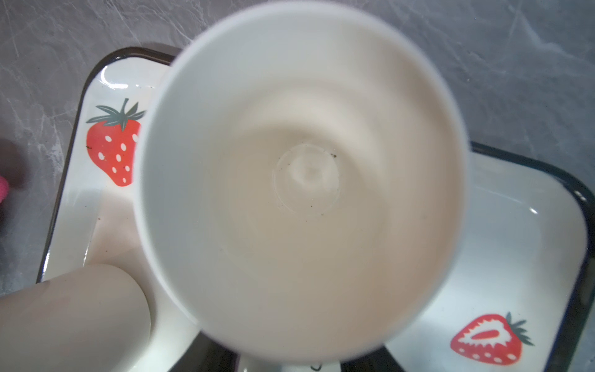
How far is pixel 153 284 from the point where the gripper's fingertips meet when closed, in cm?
13.4

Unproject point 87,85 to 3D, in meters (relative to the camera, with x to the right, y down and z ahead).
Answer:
(-0.153, -0.067, 0.157)

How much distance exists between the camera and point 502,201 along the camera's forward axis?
0.132m

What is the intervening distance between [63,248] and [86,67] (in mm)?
143

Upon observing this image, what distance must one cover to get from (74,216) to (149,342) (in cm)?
11.3

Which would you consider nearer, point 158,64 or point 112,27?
point 158,64

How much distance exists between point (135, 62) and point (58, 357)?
0.578ft

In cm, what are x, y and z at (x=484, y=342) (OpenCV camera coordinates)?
(12.7, 9.9, 13.6)

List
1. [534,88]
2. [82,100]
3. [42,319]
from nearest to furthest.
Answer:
1. [42,319]
2. [534,88]
3. [82,100]

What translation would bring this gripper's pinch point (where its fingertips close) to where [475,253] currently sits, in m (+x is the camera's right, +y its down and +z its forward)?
(0.123, -0.006, 0.042)

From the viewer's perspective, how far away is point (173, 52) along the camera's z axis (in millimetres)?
169

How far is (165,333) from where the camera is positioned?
0.166m

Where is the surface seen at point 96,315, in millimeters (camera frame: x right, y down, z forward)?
(-123, 80, 132)

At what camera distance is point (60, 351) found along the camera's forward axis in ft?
0.366

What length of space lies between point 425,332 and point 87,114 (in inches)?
11.30

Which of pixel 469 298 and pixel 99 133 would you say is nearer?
pixel 469 298

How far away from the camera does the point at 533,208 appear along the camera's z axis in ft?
0.420

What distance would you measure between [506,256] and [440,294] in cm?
4.6

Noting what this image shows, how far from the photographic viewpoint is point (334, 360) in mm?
49

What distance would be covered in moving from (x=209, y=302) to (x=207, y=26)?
0.185 metres

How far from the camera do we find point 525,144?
0.137 meters

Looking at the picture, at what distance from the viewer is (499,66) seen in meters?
0.139

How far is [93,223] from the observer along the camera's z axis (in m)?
0.174

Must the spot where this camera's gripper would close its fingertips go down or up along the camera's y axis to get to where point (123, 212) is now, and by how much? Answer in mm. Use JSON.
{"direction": "up", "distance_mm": 25}

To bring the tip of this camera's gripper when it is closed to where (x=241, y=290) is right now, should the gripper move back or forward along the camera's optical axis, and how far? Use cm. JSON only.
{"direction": "back", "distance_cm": 2.5}

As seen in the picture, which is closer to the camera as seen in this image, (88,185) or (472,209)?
(472,209)

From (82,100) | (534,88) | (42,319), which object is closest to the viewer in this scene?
(42,319)
